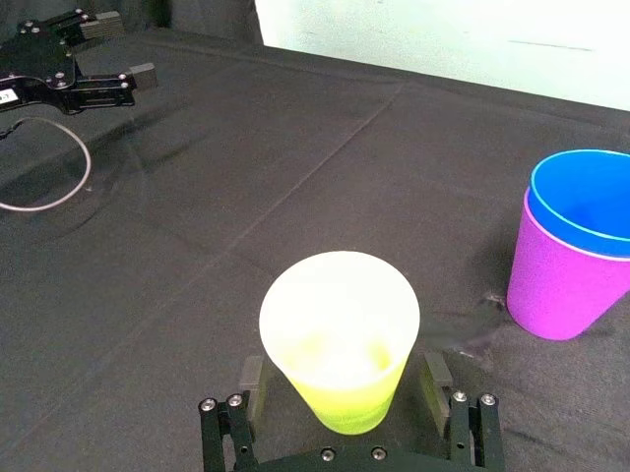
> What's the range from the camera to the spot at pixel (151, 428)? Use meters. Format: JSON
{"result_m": 0.213}
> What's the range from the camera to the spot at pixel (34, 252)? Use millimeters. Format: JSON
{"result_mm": 329}
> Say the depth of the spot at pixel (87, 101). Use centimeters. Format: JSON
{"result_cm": 30.0}
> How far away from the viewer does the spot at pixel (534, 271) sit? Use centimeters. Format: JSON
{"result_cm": 19.2}
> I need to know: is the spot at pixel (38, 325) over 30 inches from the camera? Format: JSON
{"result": false}
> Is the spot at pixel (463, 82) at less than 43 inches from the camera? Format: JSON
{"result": true}
